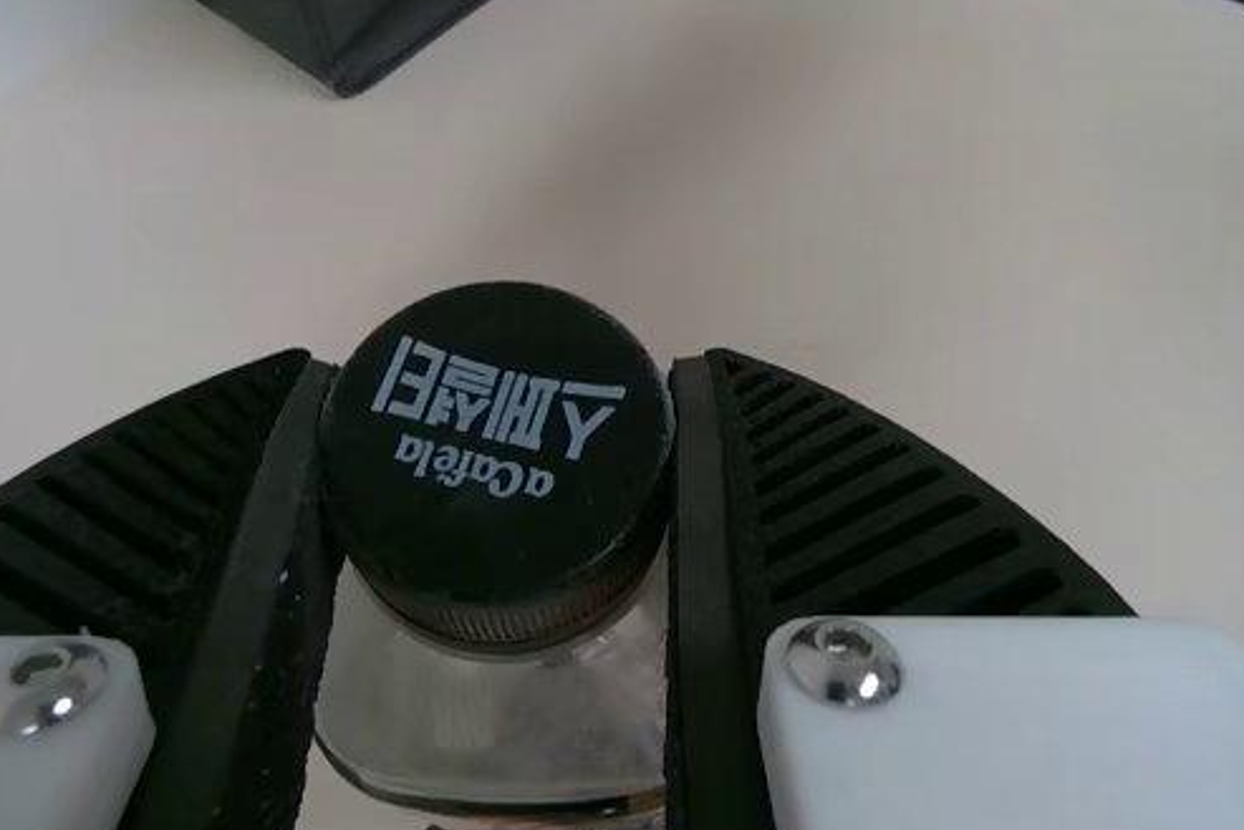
In reality, the round black cap is 0.037 m wide.
